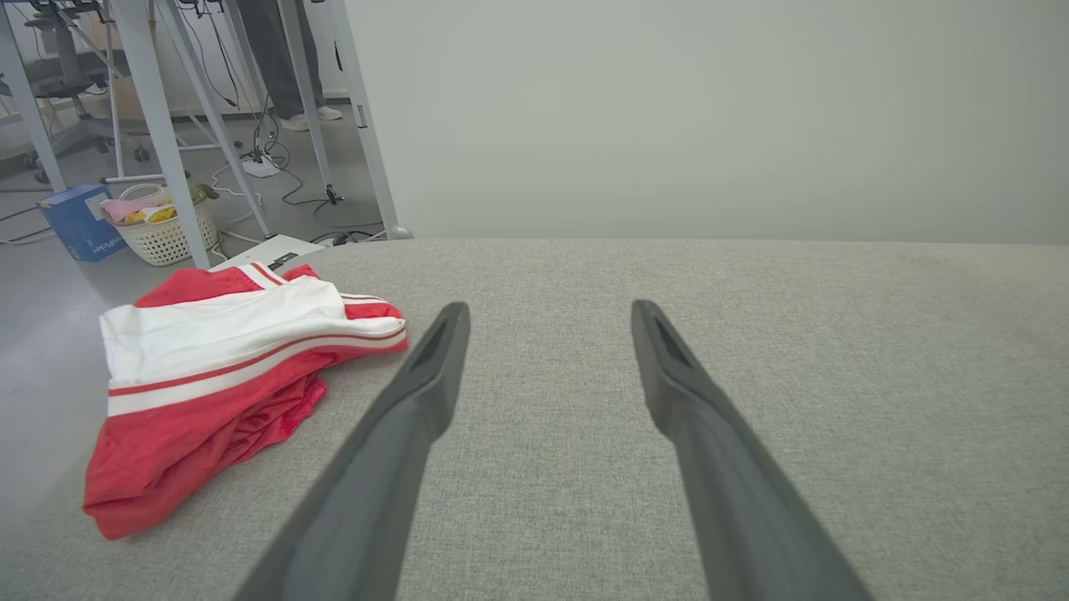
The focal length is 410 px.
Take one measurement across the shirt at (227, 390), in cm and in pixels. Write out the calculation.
Real span ~ 11.6 cm
Edge pixels: (159, 288), (265, 447)
Span in the image = sqrt((265 - 159)**2 + (447 - 288)**2) = 191 px
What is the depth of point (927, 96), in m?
0.48
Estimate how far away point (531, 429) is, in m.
0.24
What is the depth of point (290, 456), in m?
0.23
